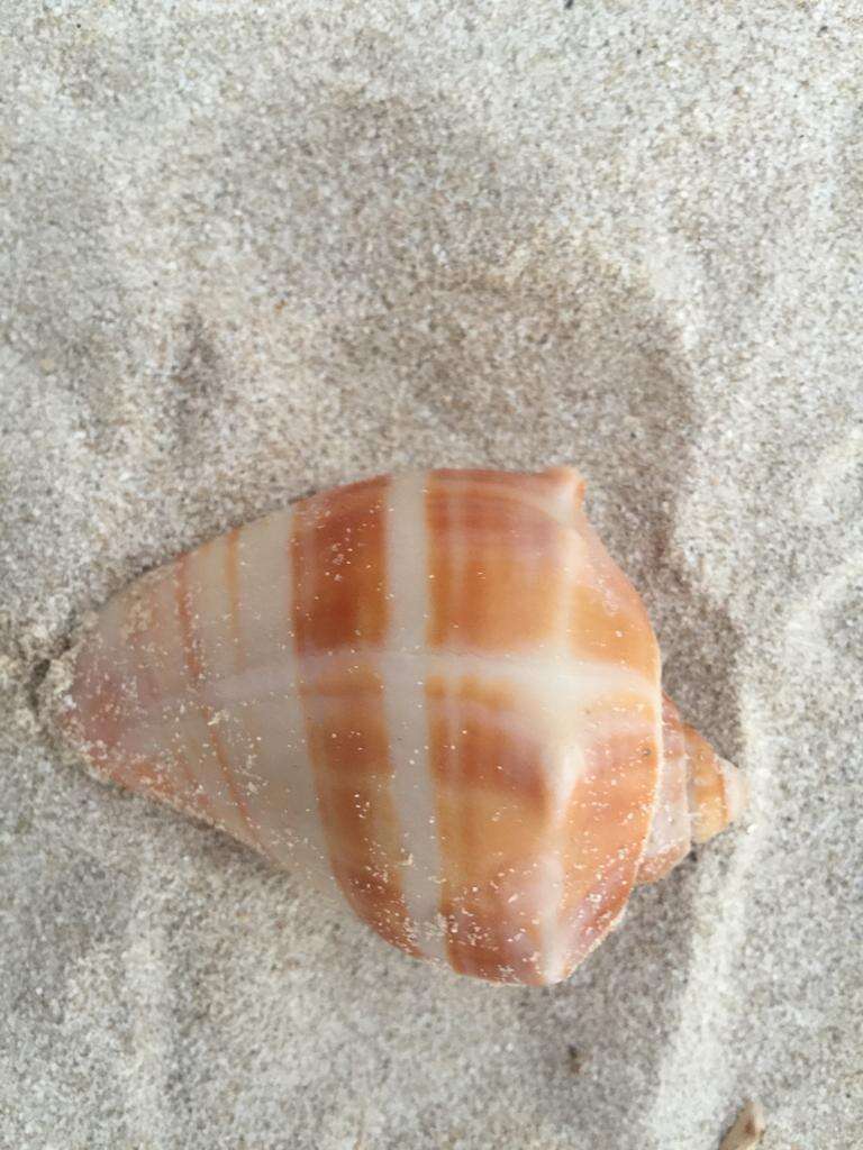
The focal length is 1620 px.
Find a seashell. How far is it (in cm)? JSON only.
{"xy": [412, 712], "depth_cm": 16.6}
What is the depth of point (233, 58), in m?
0.186
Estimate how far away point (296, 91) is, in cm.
18.7
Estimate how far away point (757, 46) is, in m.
0.190
